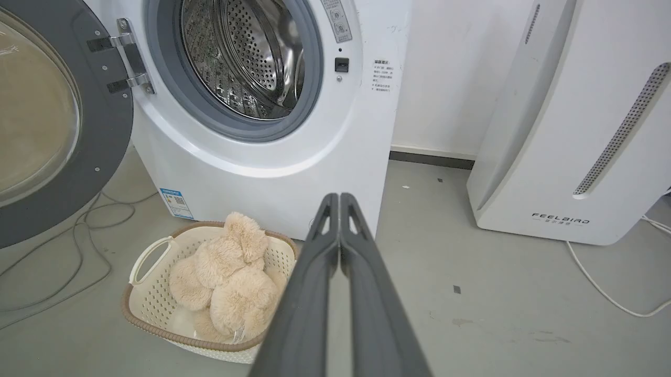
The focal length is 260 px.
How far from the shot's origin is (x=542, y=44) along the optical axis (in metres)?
0.504

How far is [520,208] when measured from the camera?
67.5cm

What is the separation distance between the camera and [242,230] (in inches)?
20.98

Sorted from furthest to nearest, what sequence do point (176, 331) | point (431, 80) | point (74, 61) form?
point (431, 80) > point (176, 331) > point (74, 61)

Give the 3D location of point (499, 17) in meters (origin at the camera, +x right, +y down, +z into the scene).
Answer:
(0.467, -0.472, 0.706)

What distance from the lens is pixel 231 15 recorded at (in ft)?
2.463

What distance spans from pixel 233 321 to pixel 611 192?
2.888 feet

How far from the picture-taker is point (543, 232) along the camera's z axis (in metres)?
0.711

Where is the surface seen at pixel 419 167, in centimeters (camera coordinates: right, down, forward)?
(34.3, -7.0, 103.7)

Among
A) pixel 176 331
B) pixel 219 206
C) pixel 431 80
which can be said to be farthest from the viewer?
pixel 431 80

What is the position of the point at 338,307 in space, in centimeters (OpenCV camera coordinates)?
(1.1, 27.3, 57.2)

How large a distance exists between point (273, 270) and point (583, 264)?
32.12 inches

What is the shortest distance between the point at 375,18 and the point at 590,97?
45.2cm

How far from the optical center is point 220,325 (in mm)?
477

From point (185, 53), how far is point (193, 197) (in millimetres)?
350

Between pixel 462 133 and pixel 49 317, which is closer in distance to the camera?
pixel 49 317

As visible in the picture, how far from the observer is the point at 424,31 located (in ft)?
2.543

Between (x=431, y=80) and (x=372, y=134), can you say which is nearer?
(x=372, y=134)

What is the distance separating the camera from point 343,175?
0.529 meters

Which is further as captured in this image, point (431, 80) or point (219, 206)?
point (431, 80)

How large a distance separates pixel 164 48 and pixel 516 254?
966mm

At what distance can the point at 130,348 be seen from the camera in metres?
0.511

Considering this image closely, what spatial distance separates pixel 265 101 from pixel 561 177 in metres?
0.860
